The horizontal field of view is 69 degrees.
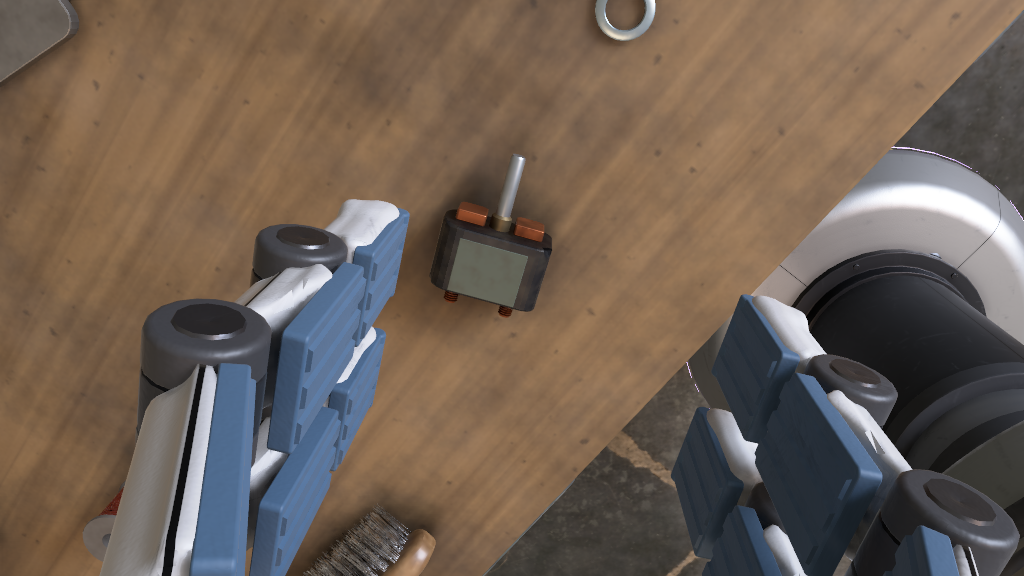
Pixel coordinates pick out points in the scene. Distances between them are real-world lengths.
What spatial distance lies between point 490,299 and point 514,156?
58mm

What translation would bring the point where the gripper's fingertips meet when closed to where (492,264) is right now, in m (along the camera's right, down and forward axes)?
(-0.015, -0.029, 0.151)

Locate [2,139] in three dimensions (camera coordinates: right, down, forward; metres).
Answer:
(-0.216, -0.063, 0.317)

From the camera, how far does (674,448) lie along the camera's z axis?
126.2cm

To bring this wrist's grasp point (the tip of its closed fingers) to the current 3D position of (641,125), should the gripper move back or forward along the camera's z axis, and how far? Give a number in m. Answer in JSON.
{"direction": "forward", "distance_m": 0.154}

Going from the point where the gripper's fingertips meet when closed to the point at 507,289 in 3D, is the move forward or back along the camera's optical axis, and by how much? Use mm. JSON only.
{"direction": "forward", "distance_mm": 155}

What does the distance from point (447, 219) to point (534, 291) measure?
4.6 cm

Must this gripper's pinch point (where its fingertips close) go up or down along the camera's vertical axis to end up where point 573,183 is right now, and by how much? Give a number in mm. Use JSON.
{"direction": "up", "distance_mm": 64}

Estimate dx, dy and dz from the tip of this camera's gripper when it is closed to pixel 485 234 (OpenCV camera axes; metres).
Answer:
(-0.017, -0.041, 0.148)

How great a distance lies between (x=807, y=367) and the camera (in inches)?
5.07

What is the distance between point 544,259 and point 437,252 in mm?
44

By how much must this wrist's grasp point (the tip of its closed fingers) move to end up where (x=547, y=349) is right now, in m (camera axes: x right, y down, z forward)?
(0.009, 0.008, 0.193)

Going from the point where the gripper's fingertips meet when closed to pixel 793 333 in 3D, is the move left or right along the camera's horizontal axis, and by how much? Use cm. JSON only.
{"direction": "right", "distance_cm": 4.5}

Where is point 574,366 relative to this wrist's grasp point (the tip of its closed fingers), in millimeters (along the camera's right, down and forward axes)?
(22, 16, 195)

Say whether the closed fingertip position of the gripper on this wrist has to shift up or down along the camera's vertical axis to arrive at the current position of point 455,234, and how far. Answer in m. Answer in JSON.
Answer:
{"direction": "up", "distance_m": 0.041}

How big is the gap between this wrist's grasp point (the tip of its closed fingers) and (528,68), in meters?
0.183

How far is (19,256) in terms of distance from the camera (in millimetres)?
337

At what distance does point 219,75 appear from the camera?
0.303m

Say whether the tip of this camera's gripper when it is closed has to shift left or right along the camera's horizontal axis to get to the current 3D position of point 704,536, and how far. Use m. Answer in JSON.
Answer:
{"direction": "right", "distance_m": 0.031}

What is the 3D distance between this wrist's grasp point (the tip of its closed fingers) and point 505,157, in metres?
0.178
